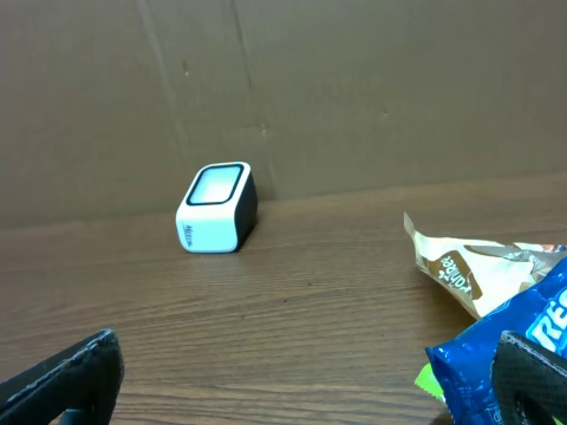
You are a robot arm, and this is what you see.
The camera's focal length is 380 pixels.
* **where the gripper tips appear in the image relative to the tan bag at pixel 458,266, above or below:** below
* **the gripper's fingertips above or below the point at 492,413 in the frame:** above
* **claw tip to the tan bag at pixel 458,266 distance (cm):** 27.6
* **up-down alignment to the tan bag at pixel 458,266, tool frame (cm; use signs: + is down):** 11.2
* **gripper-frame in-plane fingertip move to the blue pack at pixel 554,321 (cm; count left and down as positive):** (-14.2, 7.6)
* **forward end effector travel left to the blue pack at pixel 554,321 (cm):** 10.0
